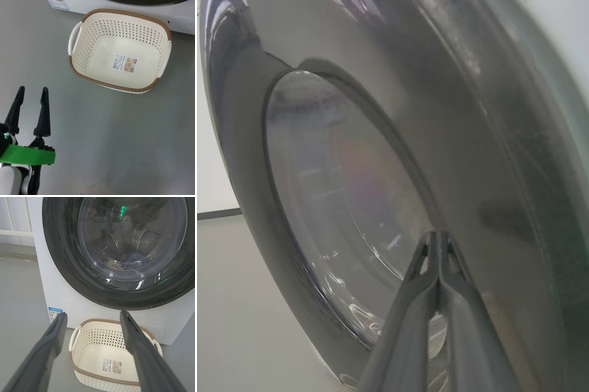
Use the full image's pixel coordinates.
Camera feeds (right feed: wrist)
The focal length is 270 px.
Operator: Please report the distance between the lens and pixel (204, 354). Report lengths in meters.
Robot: 0.732 m, roughly.
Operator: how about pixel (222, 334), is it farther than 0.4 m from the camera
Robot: Yes.
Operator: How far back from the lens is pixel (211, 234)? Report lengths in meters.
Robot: I'd estimate 1.412 m.
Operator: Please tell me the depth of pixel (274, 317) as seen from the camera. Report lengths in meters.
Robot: 0.825 m or so.
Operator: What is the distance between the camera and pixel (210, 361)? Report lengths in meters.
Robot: About 0.712 m.
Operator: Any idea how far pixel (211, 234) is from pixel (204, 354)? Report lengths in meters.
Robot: Approximately 0.816 m.
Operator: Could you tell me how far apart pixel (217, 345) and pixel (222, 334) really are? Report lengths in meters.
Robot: roughly 0.040 m
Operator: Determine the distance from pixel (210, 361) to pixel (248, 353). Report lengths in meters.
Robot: Somewhere around 0.094 m.
